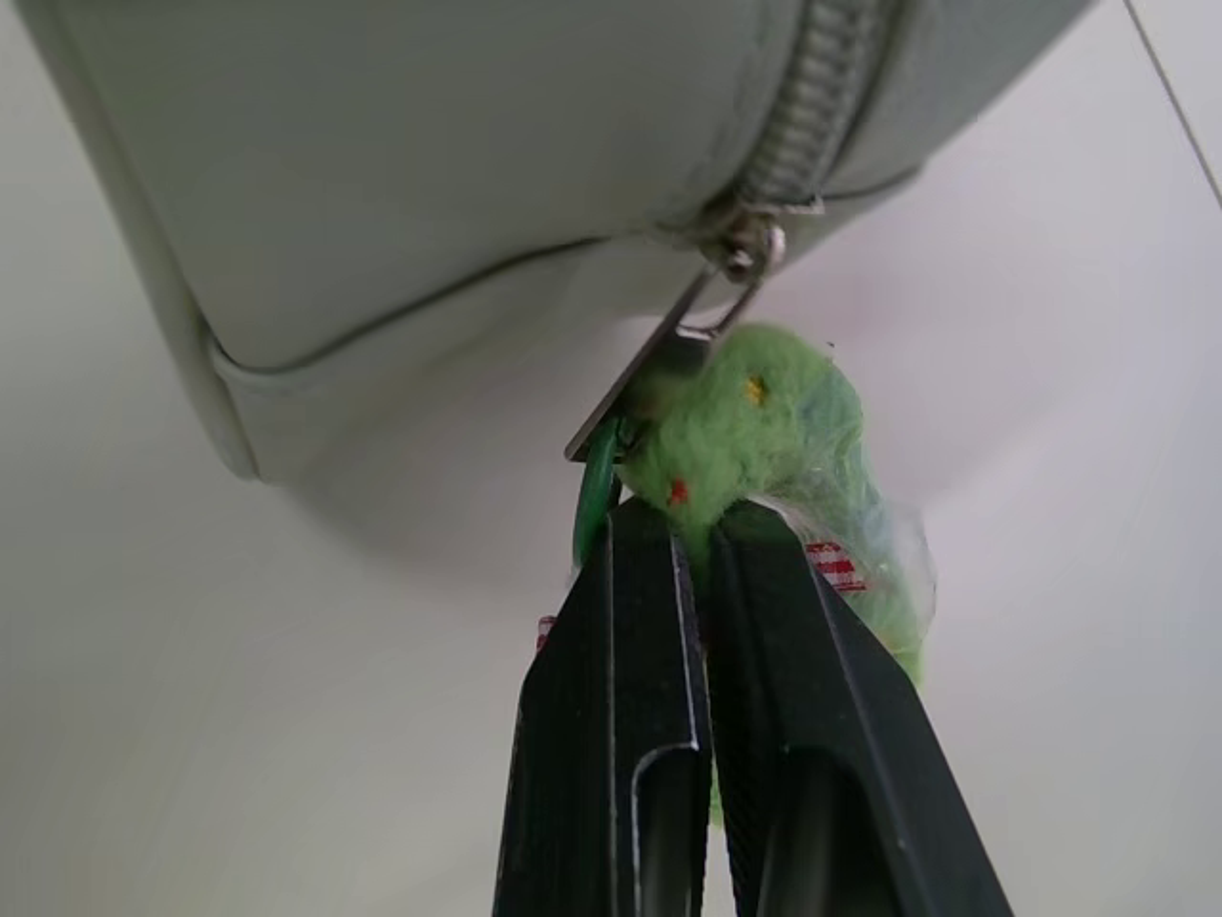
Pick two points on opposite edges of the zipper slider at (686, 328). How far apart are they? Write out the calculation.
Real size ≈ 3.0 cm
Endpoints: (617, 423), (769, 215)
Size in the image = √((769 - 617)² + (423 - 215)²) = 258 px
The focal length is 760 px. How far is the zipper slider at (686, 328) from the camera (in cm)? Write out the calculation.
Distance = focal length · real size / size in the image = 760 · 3.0 / 258 = 8.8 cm
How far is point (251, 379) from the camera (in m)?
0.098
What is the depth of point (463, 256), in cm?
8.4
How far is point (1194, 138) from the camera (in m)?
0.231
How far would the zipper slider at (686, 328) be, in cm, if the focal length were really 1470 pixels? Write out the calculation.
Distance = focal length · real size / size in the image = 1470 · 3.0 / 258 = 17.1 cm
